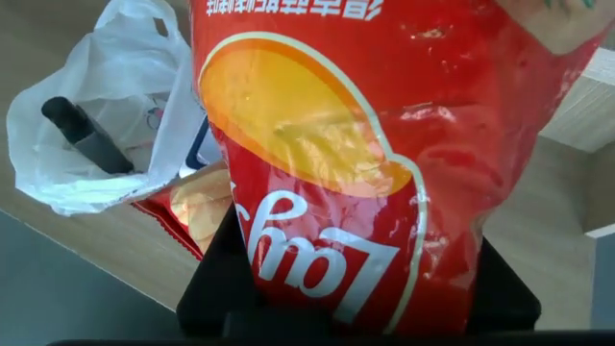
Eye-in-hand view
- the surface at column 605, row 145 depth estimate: 19.0 in
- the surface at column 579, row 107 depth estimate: 17.8 in
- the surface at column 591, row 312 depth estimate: 16.1 in
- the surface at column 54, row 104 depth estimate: 15.6 in
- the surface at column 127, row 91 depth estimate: 20.9 in
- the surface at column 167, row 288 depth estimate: 16.2 in
